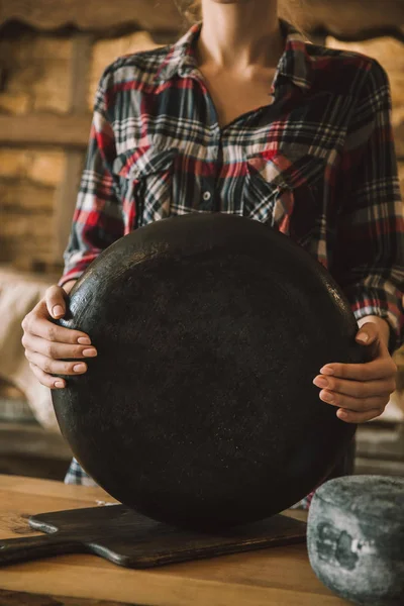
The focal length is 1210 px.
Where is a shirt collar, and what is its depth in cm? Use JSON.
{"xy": [286, 63], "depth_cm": 180.2}
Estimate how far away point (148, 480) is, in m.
1.36
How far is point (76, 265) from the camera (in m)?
1.82
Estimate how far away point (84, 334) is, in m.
1.37
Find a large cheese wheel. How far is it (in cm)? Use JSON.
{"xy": [207, 371], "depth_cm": 135.5}
